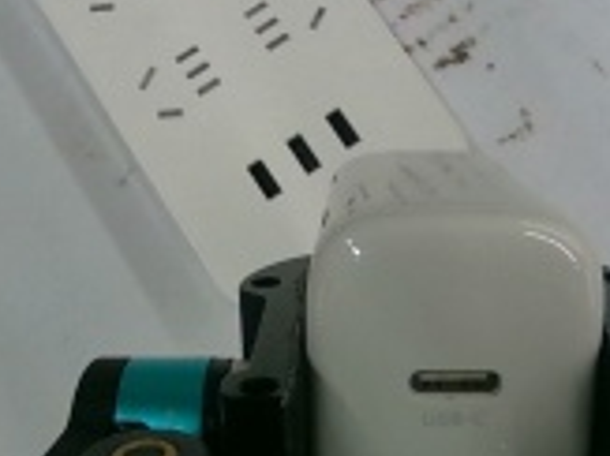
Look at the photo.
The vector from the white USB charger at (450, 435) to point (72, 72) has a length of 0.24 m.
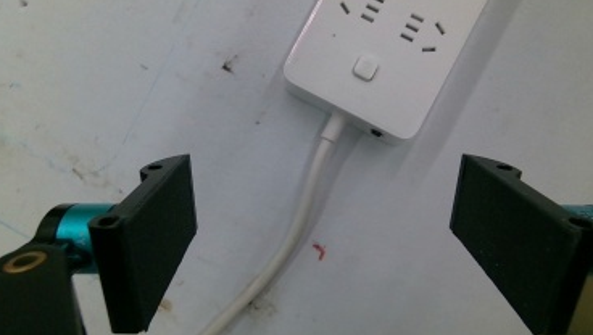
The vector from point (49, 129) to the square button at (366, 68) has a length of 0.22 m.
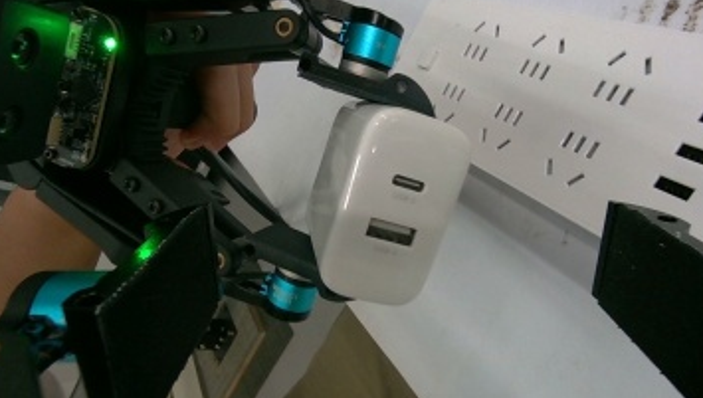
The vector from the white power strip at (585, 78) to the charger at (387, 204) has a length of 0.14 m.
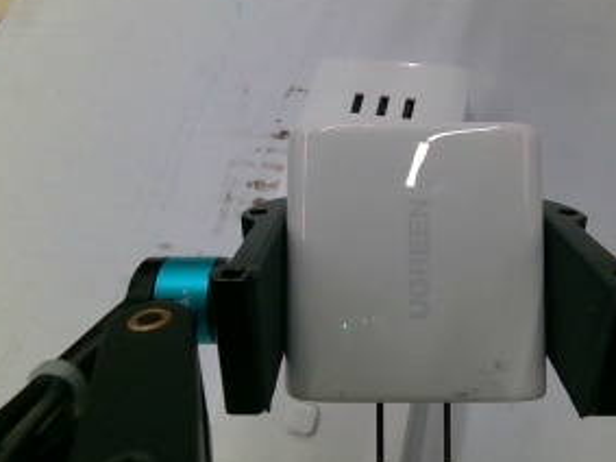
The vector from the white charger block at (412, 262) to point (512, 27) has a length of 0.26 m.
